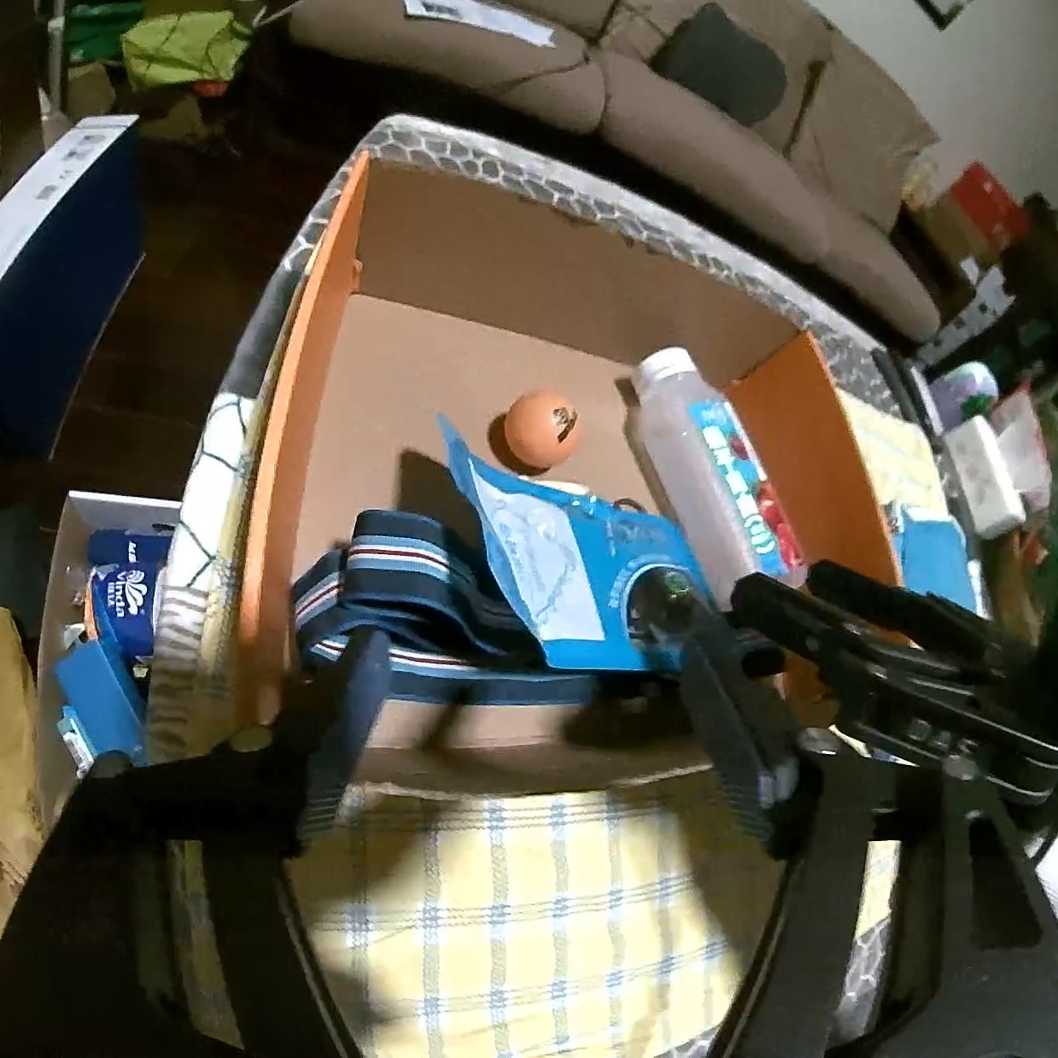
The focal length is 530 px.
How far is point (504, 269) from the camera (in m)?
0.27
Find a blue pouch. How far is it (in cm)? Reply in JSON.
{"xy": [578, 566], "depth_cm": 21.7}
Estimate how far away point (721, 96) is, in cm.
99.1
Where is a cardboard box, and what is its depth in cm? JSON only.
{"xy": [454, 296], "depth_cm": 28.0}
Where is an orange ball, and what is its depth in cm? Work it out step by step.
Location: (540, 423)
Edge pixels: (525, 394), (559, 462)
Size in the image = sqrt((559 - 525)^2 + (462 - 394)^2) = 76 px
True size: about 3.7 cm
Distance = focal length * true size / size in the image = 530 * 3.7 / 76 = 25.8 cm
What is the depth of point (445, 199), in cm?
22.1
